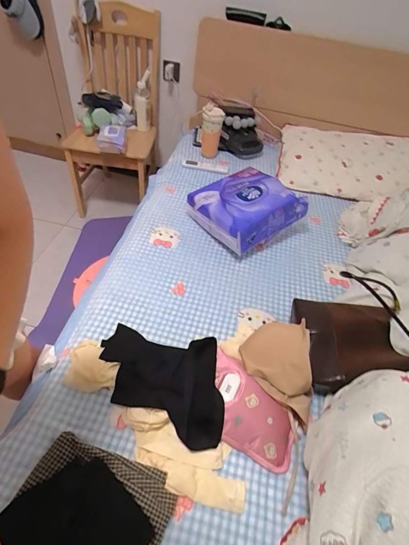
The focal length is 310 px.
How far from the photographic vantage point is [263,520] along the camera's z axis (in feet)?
1.831

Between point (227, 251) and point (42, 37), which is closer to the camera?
point (227, 251)

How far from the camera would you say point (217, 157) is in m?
1.374

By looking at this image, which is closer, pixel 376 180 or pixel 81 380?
pixel 81 380

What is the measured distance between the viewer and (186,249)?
3.241 feet

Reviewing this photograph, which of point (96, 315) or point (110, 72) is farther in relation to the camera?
point (110, 72)

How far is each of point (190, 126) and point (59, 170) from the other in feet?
2.389

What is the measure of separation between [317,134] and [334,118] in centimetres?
8.9

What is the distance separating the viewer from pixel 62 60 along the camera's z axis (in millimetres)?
1495

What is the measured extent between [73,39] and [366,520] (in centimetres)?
185.1

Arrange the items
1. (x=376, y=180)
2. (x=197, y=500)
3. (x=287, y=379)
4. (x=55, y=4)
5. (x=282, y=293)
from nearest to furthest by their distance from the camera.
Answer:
(x=197, y=500), (x=287, y=379), (x=282, y=293), (x=376, y=180), (x=55, y=4)

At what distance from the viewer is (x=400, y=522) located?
38.1 centimetres

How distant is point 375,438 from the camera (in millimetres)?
457

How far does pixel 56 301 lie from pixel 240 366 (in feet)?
3.272

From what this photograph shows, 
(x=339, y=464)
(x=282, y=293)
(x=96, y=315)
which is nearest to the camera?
(x=339, y=464)

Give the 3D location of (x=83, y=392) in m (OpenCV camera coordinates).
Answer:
(-0.253, 0.252, 0.656)

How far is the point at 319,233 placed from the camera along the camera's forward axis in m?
1.106

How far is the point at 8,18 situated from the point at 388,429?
211.5 cm

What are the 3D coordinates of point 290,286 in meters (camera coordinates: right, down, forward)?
(0.257, 0.043, 0.934)

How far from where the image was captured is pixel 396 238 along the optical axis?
0.956 m

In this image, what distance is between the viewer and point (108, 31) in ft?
4.533

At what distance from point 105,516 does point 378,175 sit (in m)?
1.330

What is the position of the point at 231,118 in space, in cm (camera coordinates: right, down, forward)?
(11.0, -62.2, 126.4)
